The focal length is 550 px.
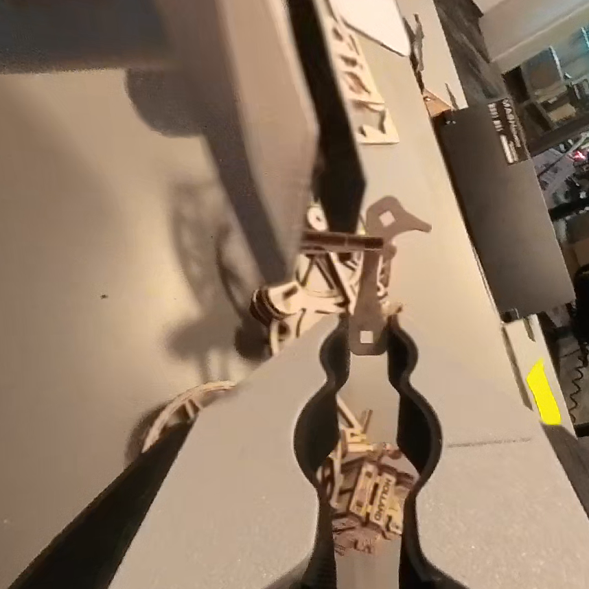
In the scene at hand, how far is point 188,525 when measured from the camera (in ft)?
0.250

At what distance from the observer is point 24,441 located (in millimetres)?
158

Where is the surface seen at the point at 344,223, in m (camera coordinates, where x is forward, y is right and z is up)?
(0.163, 0.016, 0.018)

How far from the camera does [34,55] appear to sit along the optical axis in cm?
10.5

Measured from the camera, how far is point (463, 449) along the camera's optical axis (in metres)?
0.084

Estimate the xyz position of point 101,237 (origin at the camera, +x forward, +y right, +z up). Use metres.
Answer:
(0.205, -0.063, 0.016)

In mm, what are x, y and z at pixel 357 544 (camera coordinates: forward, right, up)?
(209, 26, -102)

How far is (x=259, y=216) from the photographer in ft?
0.311

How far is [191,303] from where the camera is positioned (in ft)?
0.739

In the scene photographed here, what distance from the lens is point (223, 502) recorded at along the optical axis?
0.080 meters

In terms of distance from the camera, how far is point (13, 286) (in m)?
0.175

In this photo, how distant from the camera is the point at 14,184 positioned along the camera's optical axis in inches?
7.42
